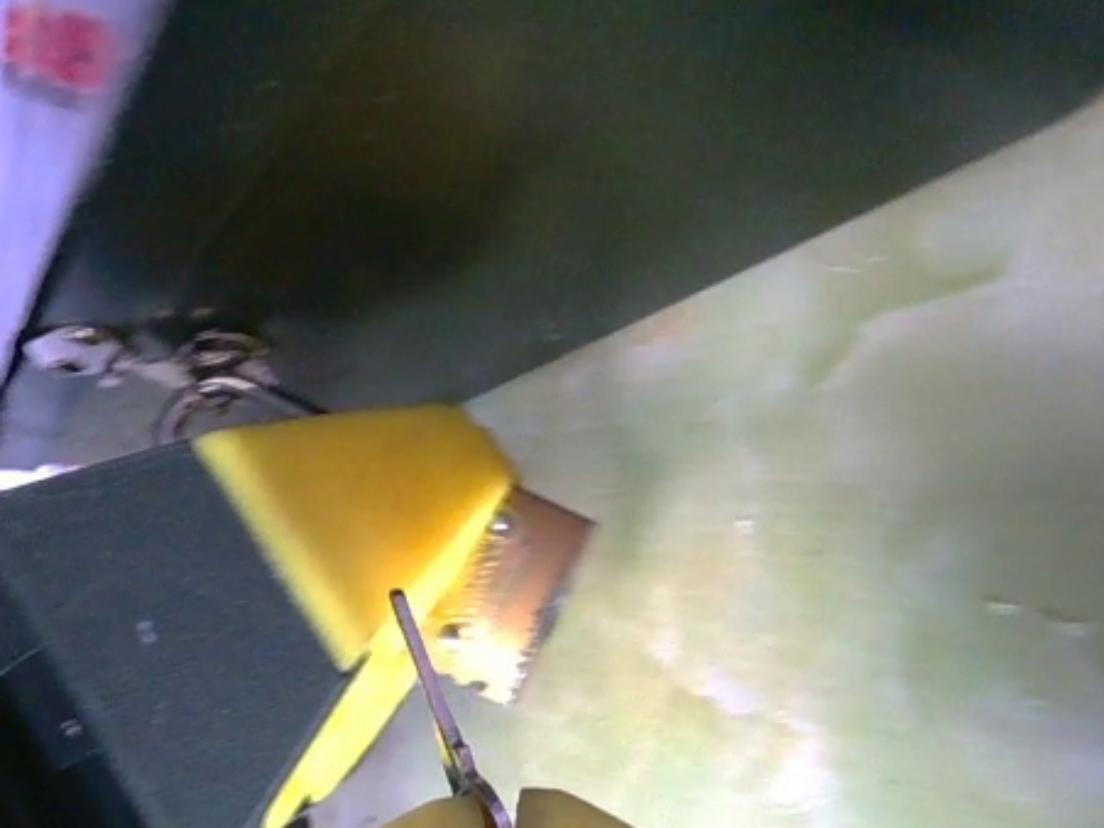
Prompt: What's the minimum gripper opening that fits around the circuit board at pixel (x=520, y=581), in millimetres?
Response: About 14 mm.

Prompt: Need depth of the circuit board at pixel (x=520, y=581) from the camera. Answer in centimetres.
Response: About 13.6 cm.

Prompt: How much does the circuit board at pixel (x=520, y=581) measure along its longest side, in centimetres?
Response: About 2.9 cm.

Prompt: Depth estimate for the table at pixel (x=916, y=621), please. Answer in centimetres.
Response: About 11.2 cm.

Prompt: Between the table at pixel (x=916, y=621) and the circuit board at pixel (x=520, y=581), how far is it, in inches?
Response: About 2.0 in.

